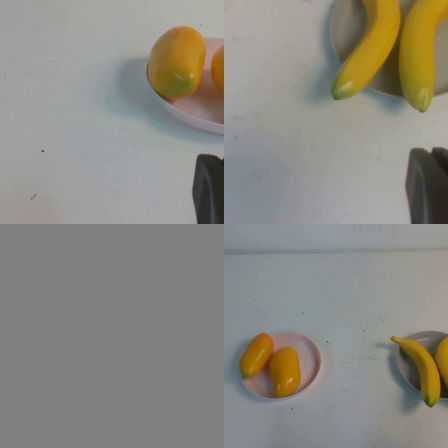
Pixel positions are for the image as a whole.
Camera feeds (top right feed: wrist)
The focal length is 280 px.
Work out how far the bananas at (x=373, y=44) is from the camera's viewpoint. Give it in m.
~0.296m.
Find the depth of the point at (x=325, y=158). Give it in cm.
~30.9cm.
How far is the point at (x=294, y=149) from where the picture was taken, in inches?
~12.4in.
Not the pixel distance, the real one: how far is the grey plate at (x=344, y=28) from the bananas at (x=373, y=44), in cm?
~8.8cm.
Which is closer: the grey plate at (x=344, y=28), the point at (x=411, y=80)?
The point at (x=411, y=80).
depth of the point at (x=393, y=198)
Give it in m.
~0.290m.
